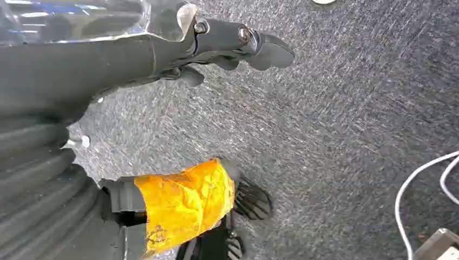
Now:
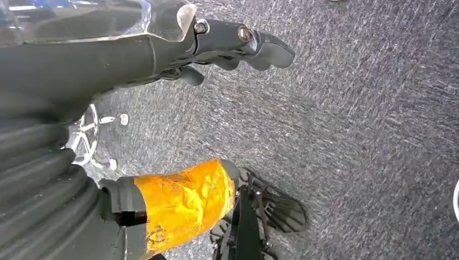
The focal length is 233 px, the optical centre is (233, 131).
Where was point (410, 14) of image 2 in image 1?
[385, 28]
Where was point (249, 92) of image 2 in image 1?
[229, 84]
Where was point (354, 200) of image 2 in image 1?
[315, 195]
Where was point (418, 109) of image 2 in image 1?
[380, 119]
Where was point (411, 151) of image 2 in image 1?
[369, 156]
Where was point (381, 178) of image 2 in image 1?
[340, 177]
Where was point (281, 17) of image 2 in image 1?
[266, 11]
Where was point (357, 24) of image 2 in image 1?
[337, 30]
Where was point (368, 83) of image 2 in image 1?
[341, 89]
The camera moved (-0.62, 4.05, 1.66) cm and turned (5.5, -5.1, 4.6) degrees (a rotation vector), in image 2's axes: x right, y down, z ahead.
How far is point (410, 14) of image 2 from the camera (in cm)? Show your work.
Match in image 1: (385, 28)
Lens distortion: small
Corrected for the turn = (385, 28) rotated by (-5.5, 5.1, -4.6) degrees = (401, 36)
Shift in y = 36 - 14 = 22 px
Pixels from centre = 36 - 131 = -95 px
Depth = (focal length * move down - pixels from centre * move ahead) / shift = (233 * 4.05 - (-95) * 1.66) / 22 = (943.65 - (-157.7)) / 22 = 1101.35 / 22 = 50.1 cm
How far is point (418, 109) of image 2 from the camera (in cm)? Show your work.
Match in image 1: (380, 119)
Lens distortion: small
Corrected for the turn = (380, 119) rotated by (-5.5, 5.1, -4.6) degrees = (410, 128)
Shift in y = 128 - 109 = 19 px
Pixels from centre = 128 - 131 = -3 px
Depth = (focal length * move down - pixels from centre * move ahead) / shift = (233 * 4.05 - (-3) * 1.66) / 19 = (943.65 - (-4.98)) / 19 = 948.63 / 19 = 49.9 cm
